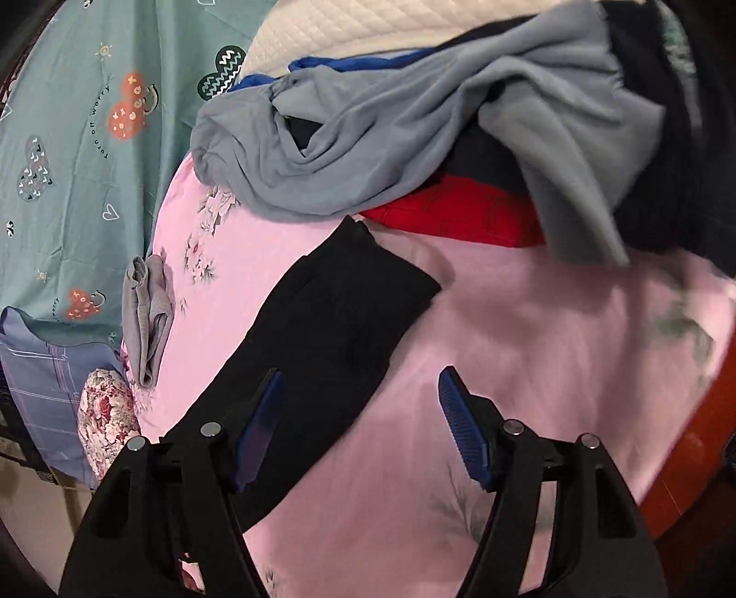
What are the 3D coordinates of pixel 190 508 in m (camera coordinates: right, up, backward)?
(-0.037, -0.044, -0.039)

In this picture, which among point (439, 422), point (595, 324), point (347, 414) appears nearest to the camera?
point (595, 324)

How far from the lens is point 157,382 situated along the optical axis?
51.4 centimetres

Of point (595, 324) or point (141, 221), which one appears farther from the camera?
point (141, 221)

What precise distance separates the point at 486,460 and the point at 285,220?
294 millimetres

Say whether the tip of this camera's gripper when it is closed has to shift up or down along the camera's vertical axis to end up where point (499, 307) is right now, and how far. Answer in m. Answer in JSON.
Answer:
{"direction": "up", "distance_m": 0.033}

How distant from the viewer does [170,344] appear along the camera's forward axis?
47.3 cm

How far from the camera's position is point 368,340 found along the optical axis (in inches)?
7.35

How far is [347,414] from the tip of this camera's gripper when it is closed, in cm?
7.4

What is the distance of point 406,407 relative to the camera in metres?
0.169

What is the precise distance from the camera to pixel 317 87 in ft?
0.745

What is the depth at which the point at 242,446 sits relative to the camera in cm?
6.6

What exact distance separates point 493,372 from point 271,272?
245 millimetres

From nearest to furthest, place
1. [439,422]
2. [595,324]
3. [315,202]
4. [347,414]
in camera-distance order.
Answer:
[595,324] < [439,422] < [347,414] < [315,202]

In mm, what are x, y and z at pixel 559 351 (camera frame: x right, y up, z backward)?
(101, -26, -121)

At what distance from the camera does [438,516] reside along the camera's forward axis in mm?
135

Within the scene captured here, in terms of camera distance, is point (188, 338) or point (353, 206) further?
point (188, 338)

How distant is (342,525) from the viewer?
0.175 m

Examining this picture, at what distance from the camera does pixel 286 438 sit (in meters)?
0.204

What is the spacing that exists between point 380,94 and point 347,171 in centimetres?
7.2

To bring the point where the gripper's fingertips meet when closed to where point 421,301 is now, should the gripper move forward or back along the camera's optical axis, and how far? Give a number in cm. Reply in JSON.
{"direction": "forward", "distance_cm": 4.1}

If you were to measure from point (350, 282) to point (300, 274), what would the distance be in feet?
0.182

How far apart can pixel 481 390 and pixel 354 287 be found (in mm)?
108

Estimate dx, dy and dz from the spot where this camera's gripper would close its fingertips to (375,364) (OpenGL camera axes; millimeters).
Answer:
(6, -5, -55)

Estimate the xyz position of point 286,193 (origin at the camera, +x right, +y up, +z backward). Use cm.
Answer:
(-8.6, 11.8, -28.7)

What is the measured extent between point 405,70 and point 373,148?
0.226ft

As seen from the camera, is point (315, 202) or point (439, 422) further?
point (315, 202)
